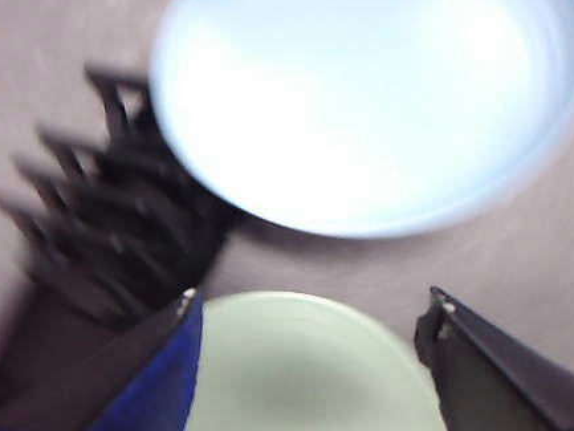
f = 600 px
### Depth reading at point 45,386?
9.1 cm from the camera.

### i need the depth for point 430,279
Its depth is about 32.1 cm.

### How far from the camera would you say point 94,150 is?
Depth: 36.4 cm.

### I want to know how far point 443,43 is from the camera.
Roughly 31.7 cm from the viewpoint.

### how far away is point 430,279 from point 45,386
I get 25.5 cm.

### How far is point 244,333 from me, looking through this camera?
35.1 cm, roughly.

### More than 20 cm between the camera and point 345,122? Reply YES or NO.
YES

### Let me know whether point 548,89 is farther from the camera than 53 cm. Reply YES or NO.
NO

